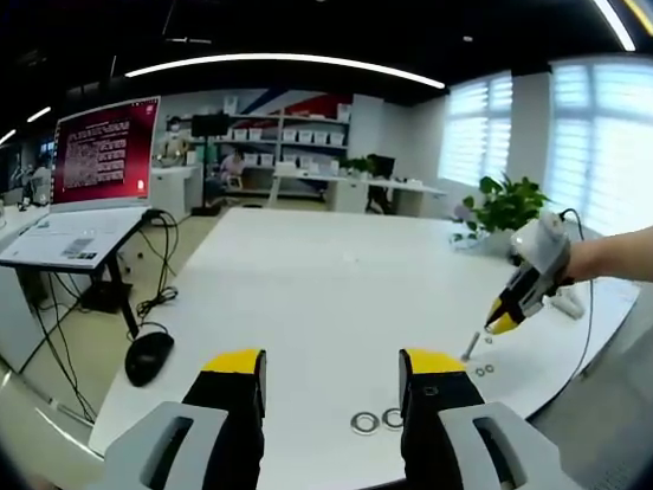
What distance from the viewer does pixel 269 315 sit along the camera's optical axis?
46.2 centimetres

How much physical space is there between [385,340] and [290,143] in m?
5.760

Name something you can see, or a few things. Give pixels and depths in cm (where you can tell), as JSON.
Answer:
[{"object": "ring", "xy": [364, 423]}, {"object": "small stud", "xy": [470, 346]}, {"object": "loose washer", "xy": [486, 368], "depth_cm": 33.4}]

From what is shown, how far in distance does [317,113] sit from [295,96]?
70.5 centimetres

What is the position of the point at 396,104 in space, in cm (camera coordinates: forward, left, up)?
(546.7, -179.6, 356.5)

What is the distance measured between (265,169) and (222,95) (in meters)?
2.262

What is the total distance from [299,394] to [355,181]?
10.311 ft

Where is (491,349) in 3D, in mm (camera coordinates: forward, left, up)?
(379, -322, -207)

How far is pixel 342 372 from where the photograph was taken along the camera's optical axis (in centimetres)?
34.4

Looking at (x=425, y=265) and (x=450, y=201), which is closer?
(x=425, y=265)

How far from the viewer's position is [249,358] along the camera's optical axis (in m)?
0.095

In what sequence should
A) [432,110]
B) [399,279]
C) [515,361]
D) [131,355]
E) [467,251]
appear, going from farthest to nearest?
[432,110] → [467,251] → [399,279] → [515,361] → [131,355]

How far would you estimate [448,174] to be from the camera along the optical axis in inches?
154.95

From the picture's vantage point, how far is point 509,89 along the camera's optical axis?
7.440ft

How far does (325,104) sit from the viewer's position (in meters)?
5.390

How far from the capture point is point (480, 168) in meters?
3.098

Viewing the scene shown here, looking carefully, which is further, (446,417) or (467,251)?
(467,251)

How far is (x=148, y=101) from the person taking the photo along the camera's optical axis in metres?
0.390
